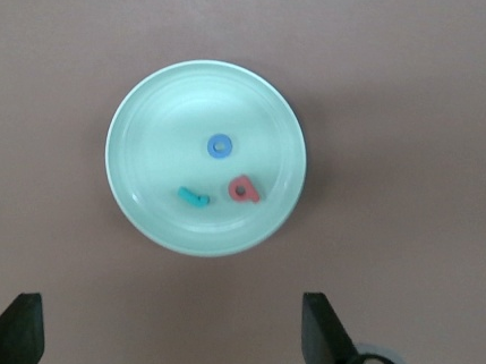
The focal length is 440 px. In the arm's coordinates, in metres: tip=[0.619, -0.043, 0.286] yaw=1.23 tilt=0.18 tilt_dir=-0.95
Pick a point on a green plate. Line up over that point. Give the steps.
Green plate: pixel (164, 125)
Going straight down, the gripper lands at: (220, 132)
Offset right in the image ≈ -0.057 m
Offset up in the image ≈ 0.007 m
Image right, in the arm's axes = (cos(yaw), sin(yaw)) = (cos(1.23), sin(1.23)) = (0.334, 0.942)
Image up, in the arm's axes = (-sin(yaw), cos(yaw)) = (-0.942, 0.334)
Move = offset right × image right + offset up × image up = -0.057 × (0.334, 0.942) + 0.007 × (-0.942, 0.334) = (-0.026, -0.051) m
Target = tip + move = (0.619, -0.043) + (-0.026, -0.051) = (0.593, -0.094) m
Distance to move = √((-0.026)² + (-0.051)²) = 0.057 m
Lined up before the move (within 0.02 m)? 0.057 ≥ 0.02, so no
